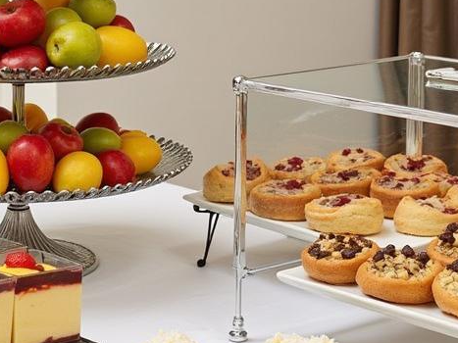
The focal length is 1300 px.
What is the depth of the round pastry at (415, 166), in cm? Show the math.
Edges: (383, 164), (447, 166)
True size ~ 7.7 cm
Size in the image = sqrt((447 - 383)**2 + (166 - 164)**2) = 64 px
Distance from the camera = focal length * true size / size in the image = 1300 * 7.7 / 64 = 156.4 cm
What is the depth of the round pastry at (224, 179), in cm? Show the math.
Edges: (205, 199), (259, 160)
True size ~ 8.5 cm
Size in the image = sqrt((259 - 205)**2 + (199 - 160)**2) = 67 px
Distance from the camera = focal length * true size / size in the image = 1300 * 8.5 / 67 = 164.9 cm
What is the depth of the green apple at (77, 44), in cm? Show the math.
Edges: (45, 44), (101, 44)
True size ~ 6.5 cm
Size in the image = 101 - 45 = 56 px
Distance from the camera = focal length * true size / size in the image = 1300 * 6.5 / 56 = 150.9 cm
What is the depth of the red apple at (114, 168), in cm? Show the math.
Edges: (101, 168), (135, 168)
True size ~ 3.9 cm
Size in the image = 135 - 101 = 34 px
Distance from the camera = focal length * true size / size in the image = 1300 * 3.9 / 34 = 149.1 cm
